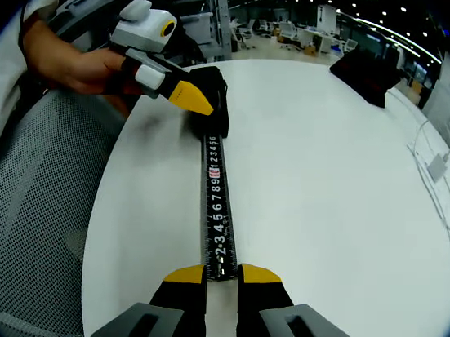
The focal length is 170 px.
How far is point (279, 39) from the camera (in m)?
3.187
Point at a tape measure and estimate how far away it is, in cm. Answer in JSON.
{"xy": [219, 238], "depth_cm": 12.0}
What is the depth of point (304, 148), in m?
0.203
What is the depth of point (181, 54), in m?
0.772
